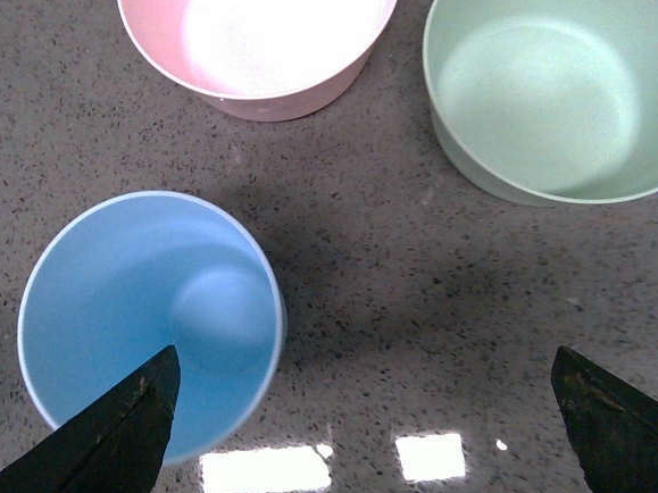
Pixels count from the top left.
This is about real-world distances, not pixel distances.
Pixel column 242, row 130 and pixel column 248, row 67 sit about 1.3 in from each other.
The range from the camera to pixel column 248, row 133 is 8.6 in.
Between pixel column 69, row 294 and pixel column 581, row 102, the object deeper in the scene is pixel column 581, row 102.
Pixel column 69, row 294 and pixel column 601, row 287 sit about 8.2 in from each other.
Pixel column 248, row 67 lies at roughly 8.8 in from the camera.
